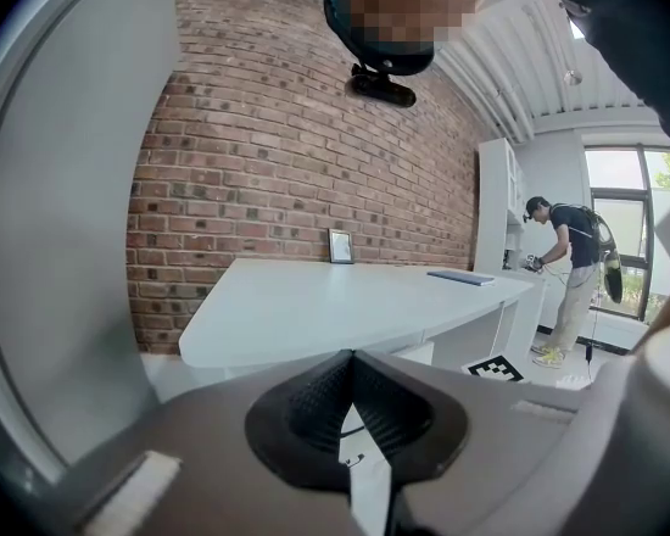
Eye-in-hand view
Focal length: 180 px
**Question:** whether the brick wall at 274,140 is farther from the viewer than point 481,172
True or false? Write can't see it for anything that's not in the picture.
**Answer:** false

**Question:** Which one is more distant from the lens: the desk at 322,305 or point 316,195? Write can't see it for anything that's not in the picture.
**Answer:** point 316,195

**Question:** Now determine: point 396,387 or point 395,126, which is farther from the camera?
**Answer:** point 395,126

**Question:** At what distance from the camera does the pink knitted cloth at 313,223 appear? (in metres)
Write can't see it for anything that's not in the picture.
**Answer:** can't see it

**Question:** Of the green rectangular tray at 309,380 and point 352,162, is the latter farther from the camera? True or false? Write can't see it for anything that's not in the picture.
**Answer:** can't see it

